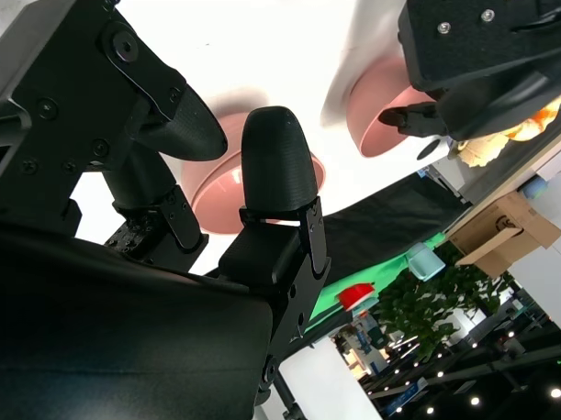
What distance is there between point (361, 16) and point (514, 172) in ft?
5.151

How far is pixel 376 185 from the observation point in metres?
0.754

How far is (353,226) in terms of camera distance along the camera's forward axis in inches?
39.42

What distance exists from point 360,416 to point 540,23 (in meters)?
2.430

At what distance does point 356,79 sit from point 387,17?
0.068 meters

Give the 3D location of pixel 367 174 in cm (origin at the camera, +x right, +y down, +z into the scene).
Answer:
(15.9, -6.4, 66.1)

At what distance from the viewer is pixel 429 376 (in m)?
4.941

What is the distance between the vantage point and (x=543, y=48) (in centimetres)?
18.3

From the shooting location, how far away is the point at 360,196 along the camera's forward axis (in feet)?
2.438

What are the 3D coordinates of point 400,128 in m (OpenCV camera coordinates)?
(0.118, -0.080, 0.356)

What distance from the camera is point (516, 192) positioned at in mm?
1821

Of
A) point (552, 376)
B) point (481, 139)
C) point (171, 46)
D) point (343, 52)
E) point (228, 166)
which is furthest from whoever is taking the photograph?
point (552, 376)

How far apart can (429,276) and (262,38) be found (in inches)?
34.55

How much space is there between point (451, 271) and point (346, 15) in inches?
140.14

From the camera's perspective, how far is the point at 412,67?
0.665ft

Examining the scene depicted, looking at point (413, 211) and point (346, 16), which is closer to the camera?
point (346, 16)

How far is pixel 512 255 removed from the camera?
6.233 feet

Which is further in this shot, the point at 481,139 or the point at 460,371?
the point at 460,371

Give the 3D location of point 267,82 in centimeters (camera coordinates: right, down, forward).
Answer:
(-1.1, -11.0, 31.6)

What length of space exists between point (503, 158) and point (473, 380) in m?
4.342

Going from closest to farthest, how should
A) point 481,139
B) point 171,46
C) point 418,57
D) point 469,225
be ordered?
point 418,57 → point 171,46 → point 481,139 → point 469,225

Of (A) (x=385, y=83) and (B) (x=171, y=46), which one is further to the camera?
(A) (x=385, y=83)

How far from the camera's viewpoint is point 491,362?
4.732 meters
